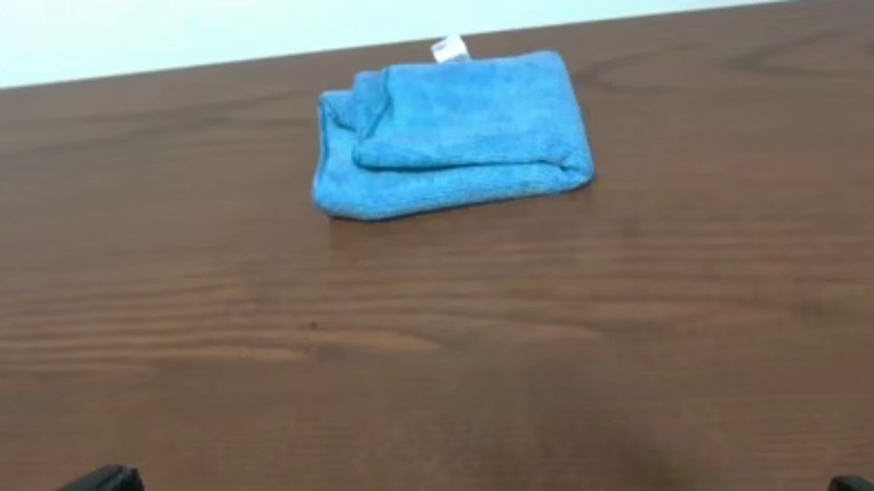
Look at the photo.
Operator: Check whether the cloth measures more than 12 centimetres from side to side.
Robot: yep
Operator: how far the small white tag located at (448, 49) from the cloth located at (448, 136)
Robot: roughly 10.4 centimetres
Operator: Work out how far the small white tag is from the camera's viewpoint.
Robot: roughly 49.4 centimetres
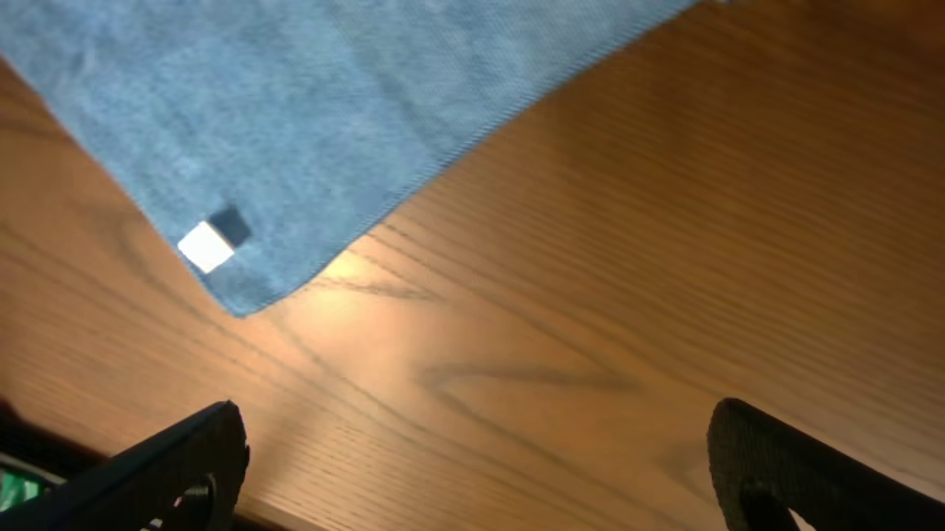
Operator: Check whether the small white tag measures more than 1 centimetre from side to side.
Robot: yep
Operator: how far the small white tag located at (204, 248) from the cloth located at (281, 111)
Robot: roughly 8.4 centimetres
Operator: Work out how far the cloth is from the camera's viewpoint.
Robot: roughly 22.1 centimetres
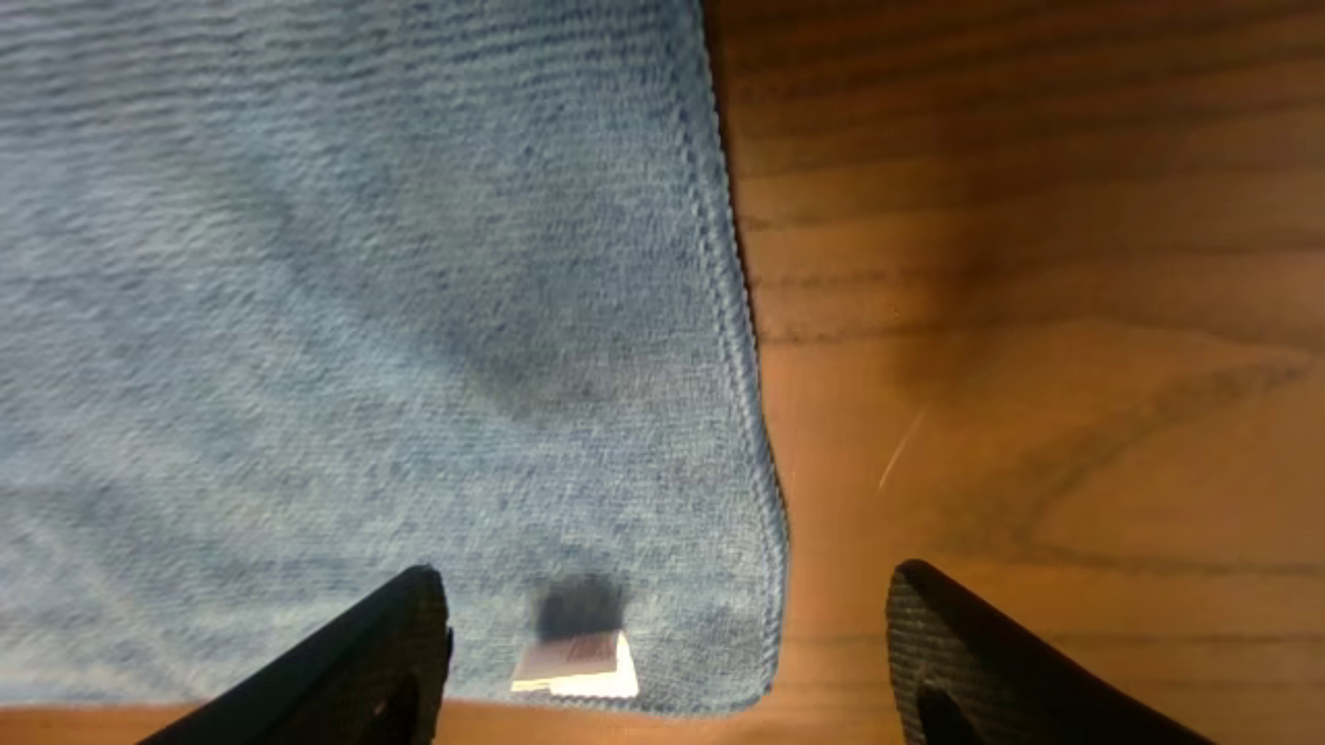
Operator: how far the cloth located at (379, 342) from the small white tag located at (582, 665)
Robot: roughly 8.4 centimetres
Operator: Work out how far the cloth is from the camera's viewpoint.
Robot: roughly 10.9 centimetres
